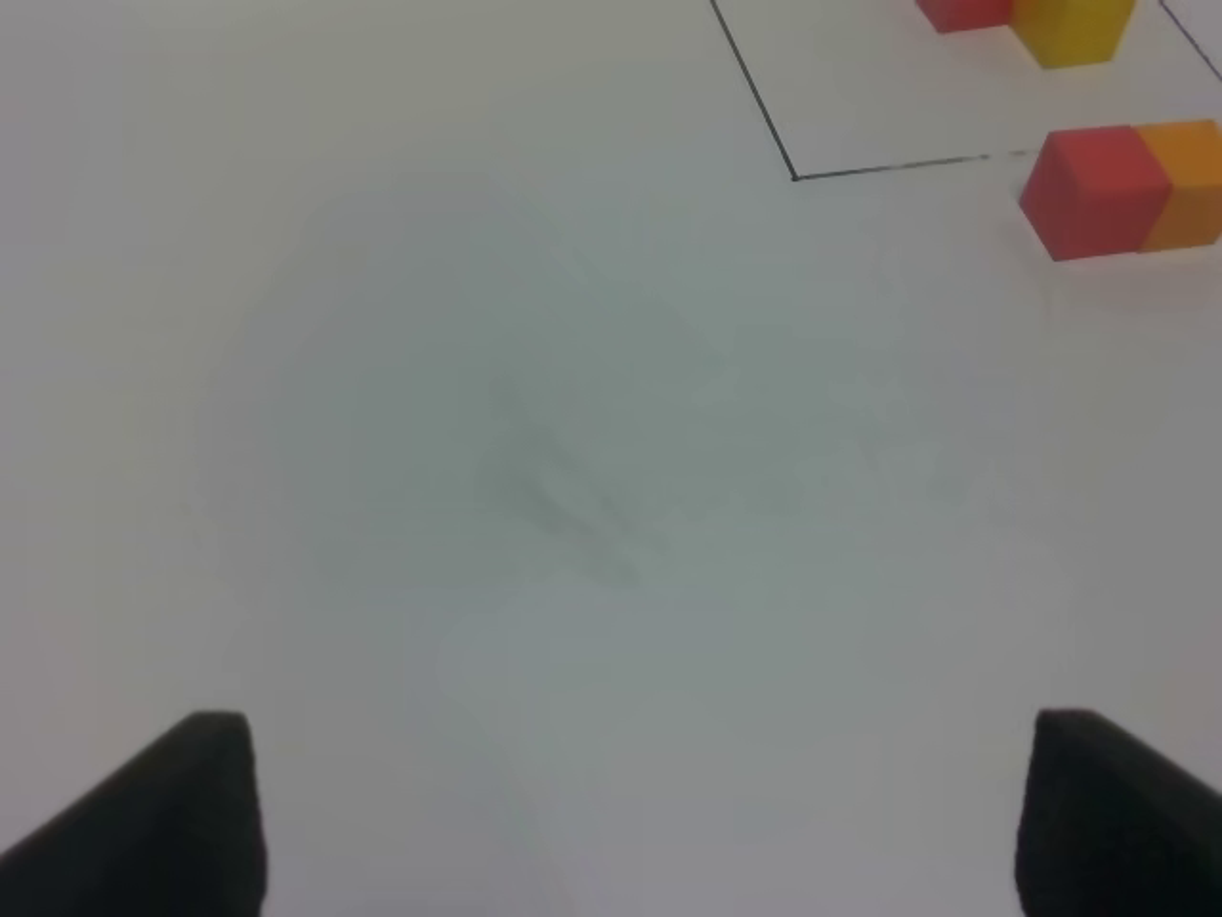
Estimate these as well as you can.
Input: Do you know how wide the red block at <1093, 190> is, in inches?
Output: Maybe 2.2 in.
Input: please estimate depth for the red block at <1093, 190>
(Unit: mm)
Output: About 427 mm.
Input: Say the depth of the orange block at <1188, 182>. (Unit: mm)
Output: 421 mm or so.
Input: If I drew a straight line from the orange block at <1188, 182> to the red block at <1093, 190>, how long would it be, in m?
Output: Estimated: 0.033 m.
